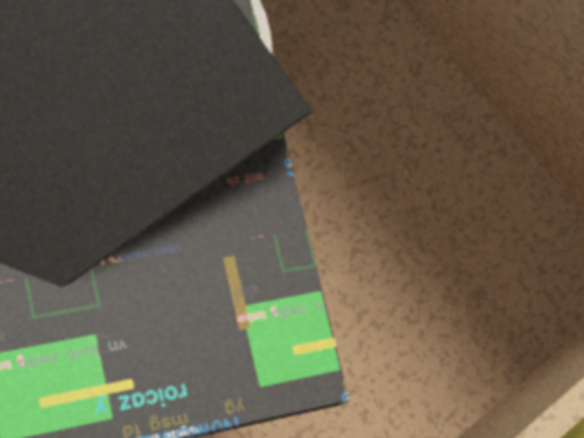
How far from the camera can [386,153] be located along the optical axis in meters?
0.537

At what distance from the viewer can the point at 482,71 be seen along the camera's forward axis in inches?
20.24

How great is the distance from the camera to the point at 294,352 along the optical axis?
410mm

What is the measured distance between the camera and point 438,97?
54.0 cm

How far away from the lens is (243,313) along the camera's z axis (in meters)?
0.410

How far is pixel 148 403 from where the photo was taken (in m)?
0.397

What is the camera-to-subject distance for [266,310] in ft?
1.352

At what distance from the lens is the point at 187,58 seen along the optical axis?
1.292 ft
